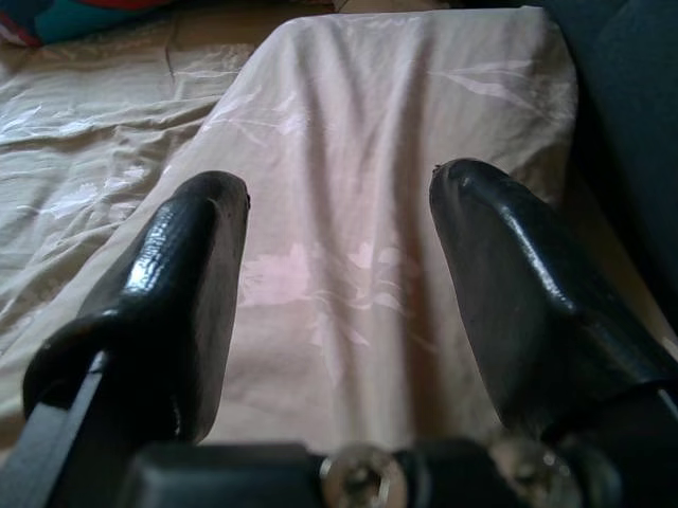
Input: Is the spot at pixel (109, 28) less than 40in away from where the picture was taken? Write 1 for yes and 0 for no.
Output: 1
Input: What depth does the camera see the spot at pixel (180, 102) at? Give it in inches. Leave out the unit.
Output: 23.3
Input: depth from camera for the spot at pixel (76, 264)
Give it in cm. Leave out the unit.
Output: 43.6
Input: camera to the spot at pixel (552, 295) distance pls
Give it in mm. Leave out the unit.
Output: 58
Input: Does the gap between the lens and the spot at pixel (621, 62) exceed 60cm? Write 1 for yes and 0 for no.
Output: 0
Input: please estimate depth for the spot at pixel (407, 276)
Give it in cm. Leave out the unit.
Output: 24.6
